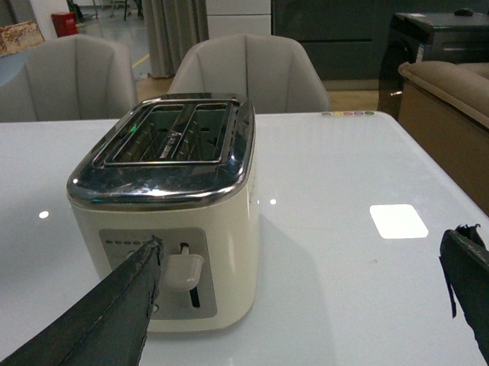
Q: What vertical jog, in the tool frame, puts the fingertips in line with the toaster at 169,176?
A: 71 millimetres down
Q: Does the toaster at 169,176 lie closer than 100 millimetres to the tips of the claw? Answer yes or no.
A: no
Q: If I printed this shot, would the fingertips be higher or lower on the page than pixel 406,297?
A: higher
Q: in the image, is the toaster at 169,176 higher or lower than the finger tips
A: higher
